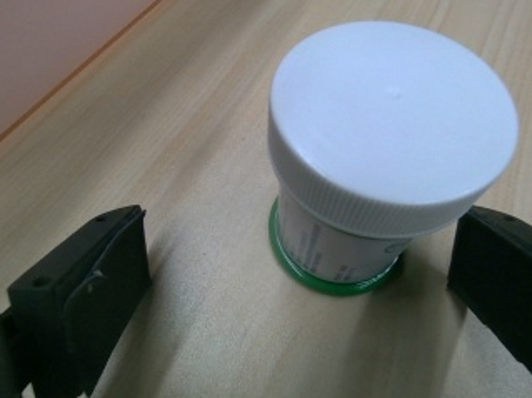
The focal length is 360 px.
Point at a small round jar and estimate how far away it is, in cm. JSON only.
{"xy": [377, 167], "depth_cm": 5.3}
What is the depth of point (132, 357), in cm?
9.0
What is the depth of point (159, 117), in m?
0.13
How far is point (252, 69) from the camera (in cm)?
13.9
